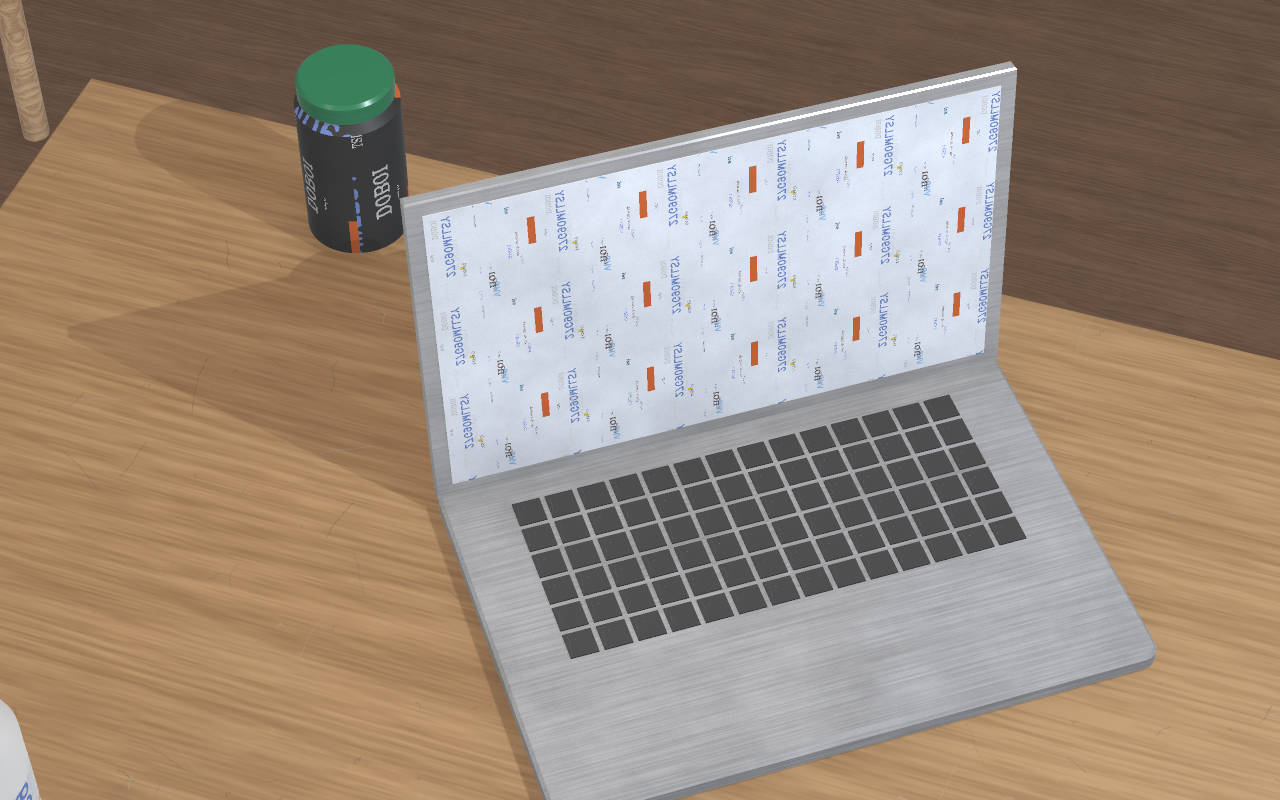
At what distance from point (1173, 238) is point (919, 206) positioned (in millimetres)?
1328

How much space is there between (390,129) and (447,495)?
0.23 m

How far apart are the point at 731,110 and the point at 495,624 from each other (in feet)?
4.92

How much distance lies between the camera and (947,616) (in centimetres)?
145.6

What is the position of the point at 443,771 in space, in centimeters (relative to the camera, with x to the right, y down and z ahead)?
(-10.2, 19.3, 140.3)

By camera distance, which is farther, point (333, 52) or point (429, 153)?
point (429, 153)

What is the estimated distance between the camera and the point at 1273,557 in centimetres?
149.8

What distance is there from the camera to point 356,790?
139.6 cm

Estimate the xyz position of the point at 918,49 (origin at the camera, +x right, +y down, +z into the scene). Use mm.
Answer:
(303, -381, 2943)

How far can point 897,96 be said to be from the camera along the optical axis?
1429 mm

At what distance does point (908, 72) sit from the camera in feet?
9.57

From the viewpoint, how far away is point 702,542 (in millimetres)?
1489

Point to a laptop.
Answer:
(752, 445)

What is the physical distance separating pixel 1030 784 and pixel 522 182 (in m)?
0.41

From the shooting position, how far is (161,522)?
1.51 m

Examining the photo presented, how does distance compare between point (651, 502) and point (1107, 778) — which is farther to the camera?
point (651, 502)

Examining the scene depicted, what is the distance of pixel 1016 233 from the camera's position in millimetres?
2755
